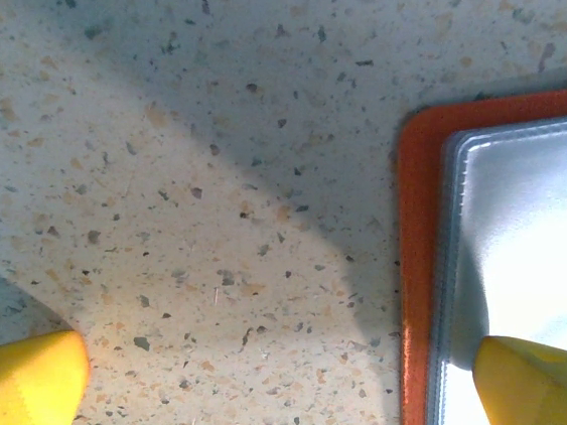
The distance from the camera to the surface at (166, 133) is 8 cm.
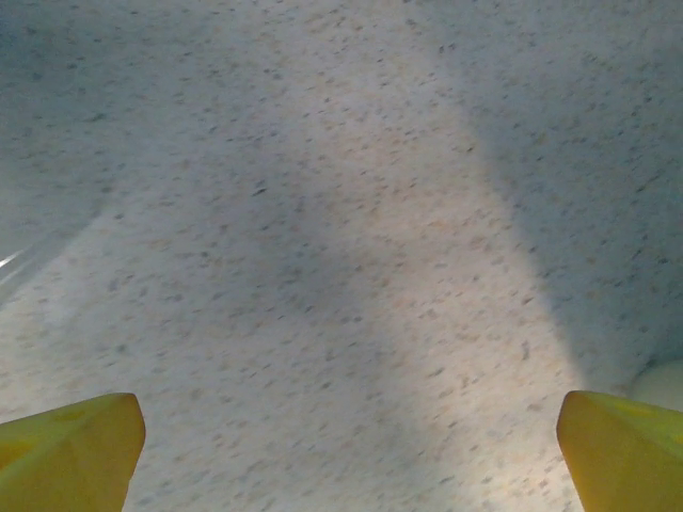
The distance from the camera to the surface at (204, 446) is 19 cm.
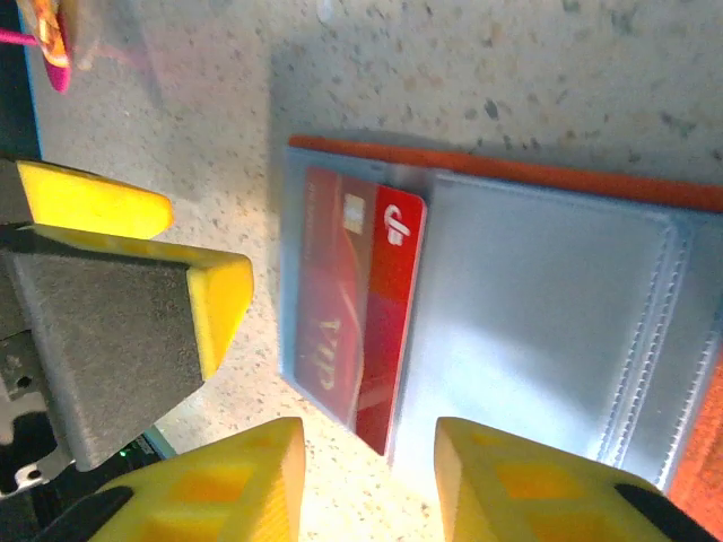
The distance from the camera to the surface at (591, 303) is 9 cm.
